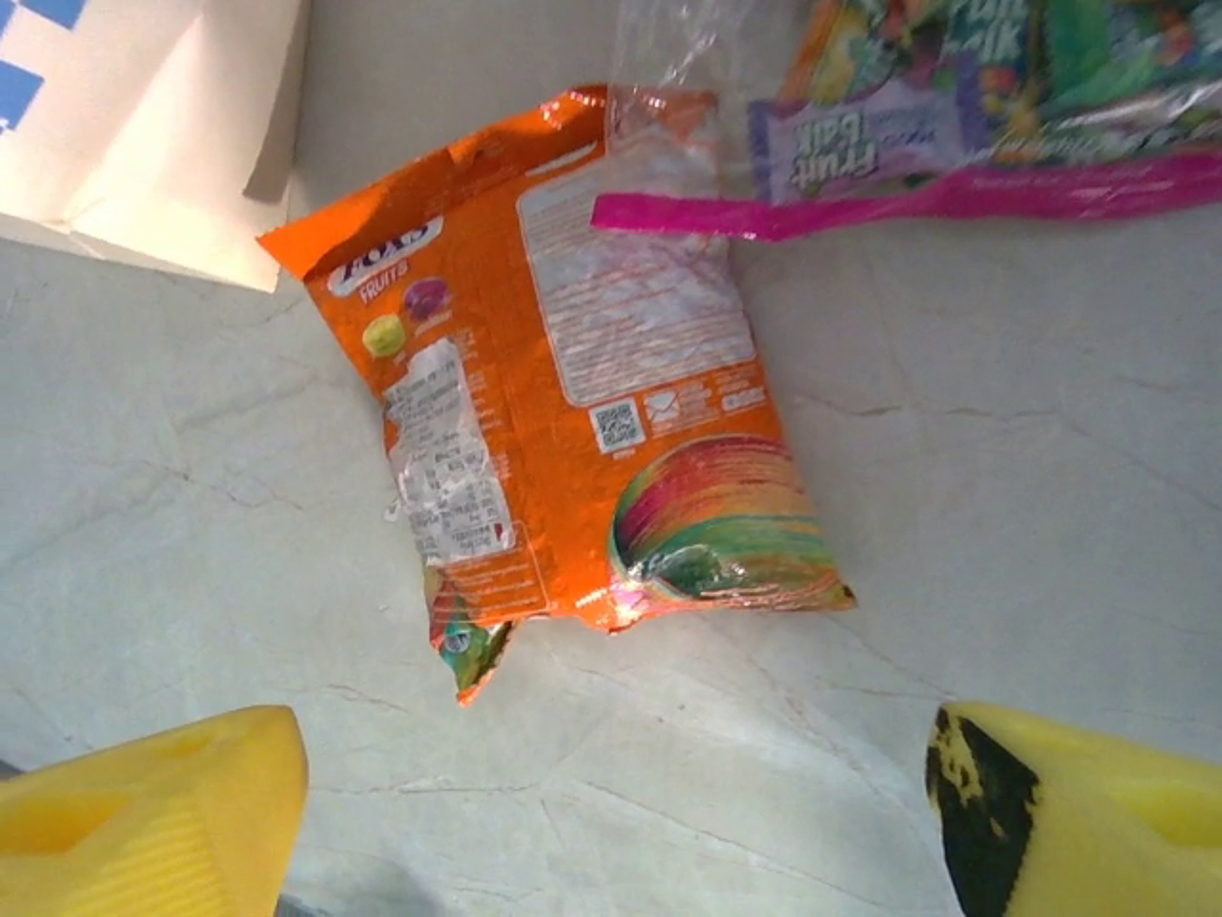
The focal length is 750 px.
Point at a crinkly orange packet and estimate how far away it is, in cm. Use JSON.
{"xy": [592, 467], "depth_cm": 19.1}
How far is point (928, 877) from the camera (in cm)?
21.9
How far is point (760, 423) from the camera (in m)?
0.196
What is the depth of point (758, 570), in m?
0.194
